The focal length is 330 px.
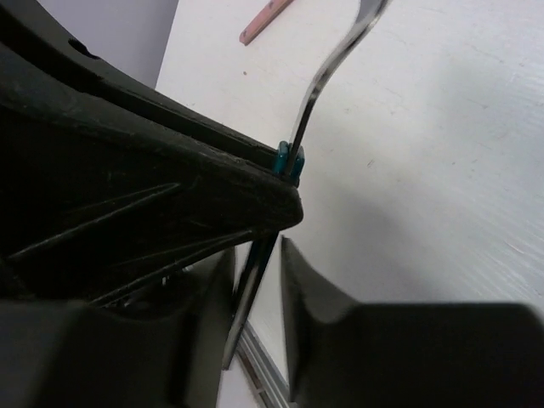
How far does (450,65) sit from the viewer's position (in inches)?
7.94

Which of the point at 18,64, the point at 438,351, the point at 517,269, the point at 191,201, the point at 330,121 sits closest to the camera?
the point at 438,351

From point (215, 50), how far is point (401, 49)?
269mm

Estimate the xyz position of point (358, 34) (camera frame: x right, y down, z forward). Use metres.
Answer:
(0.065, -0.131, 0.248)

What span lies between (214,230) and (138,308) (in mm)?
38

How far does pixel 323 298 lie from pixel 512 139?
0.161 metres

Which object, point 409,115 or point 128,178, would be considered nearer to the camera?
point 128,178

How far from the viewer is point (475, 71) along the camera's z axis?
19.1 cm

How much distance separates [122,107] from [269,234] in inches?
2.20

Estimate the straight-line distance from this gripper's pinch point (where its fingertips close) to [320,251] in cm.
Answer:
13.4

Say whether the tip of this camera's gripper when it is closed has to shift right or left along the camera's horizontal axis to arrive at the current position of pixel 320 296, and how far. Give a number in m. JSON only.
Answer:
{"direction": "right", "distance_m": 0.018}

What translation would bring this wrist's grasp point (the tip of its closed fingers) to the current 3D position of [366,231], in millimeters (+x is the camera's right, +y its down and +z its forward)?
(75, 0, 92)

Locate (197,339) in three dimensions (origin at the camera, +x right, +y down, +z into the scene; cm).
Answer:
(-1.7, 2.9, 7.4)

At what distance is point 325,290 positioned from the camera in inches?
3.48

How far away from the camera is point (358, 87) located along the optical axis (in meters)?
0.253

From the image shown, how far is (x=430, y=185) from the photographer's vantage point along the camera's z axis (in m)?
0.208

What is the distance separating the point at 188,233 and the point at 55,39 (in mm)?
64

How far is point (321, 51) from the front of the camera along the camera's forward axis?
28.3 cm

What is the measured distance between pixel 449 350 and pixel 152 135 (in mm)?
77

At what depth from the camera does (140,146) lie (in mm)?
82

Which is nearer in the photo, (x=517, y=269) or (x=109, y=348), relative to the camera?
(x=109, y=348)

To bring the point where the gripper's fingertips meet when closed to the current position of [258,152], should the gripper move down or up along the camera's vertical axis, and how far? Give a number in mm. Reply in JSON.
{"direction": "up", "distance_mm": 34}

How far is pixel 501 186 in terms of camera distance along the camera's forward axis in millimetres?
179

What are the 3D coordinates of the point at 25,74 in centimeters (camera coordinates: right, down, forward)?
(-5.3, -2.9, 7.1)

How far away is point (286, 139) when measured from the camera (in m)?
0.312

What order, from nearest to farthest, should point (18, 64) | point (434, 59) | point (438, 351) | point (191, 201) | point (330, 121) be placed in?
point (438, 351) → point (18, 64) → point (191, 201) → point (434, 59) → point (330, 121)

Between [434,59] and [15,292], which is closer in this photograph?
[15,292]
